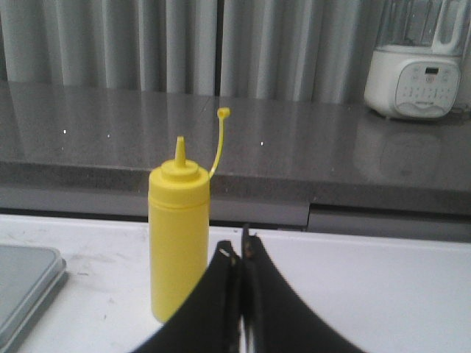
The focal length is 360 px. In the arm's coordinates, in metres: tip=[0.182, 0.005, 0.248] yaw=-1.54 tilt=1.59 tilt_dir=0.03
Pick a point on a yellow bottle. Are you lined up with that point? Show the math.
Yellow bottle: at (179, 184)
Where the gripper would land, going straight down: below the image
Gap right in the image ≈ -0.056 m
Gap up in the image ≈ 0.222 m
Image right, in the arm's axes = (cos(yaw), sin(yaw)) = (cos(-1.54), sin(-1.54)) = (0.031, -1.000)
Image up, in the arm's axes = (-sin(yaw), cos(yaw)) = (1.000, 0.031)
Move = gap right × image right + gap up × image up = -0.056 × (0.031, -1.000) + 0.222 × (1.000, 0.031) = (0.220, 0.063) m
New position = tip + move = (0.182, 0.005) + (0.220, 0.063) = (0.402, 0.068) m
Length of the move = √(0.220² + 0.063²) = 0.229 m
Lined up (within 0.02 m)? 0.229 ≥ 0.02, so no
